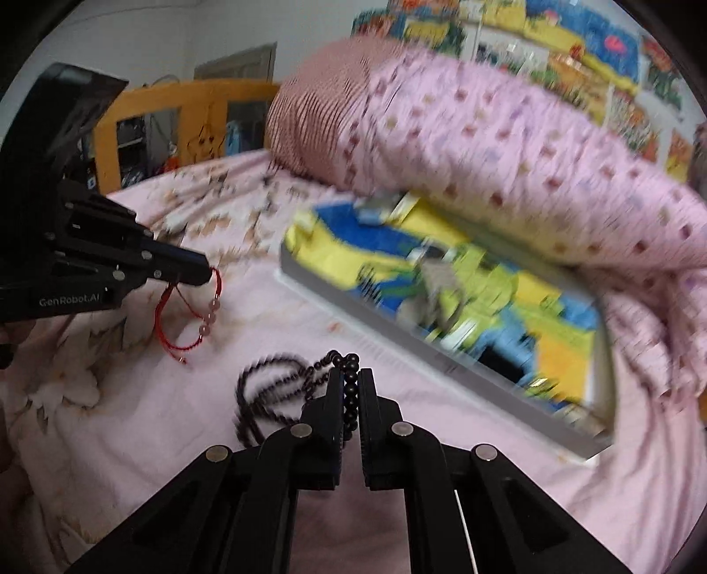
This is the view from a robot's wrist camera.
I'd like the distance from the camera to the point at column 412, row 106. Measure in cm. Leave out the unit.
29.1

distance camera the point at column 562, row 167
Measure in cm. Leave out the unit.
20.0

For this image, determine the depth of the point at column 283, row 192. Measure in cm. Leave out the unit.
41.5

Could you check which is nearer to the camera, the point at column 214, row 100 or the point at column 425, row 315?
point at column 425, row 315

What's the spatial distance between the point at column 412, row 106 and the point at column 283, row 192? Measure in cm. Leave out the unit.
24.6

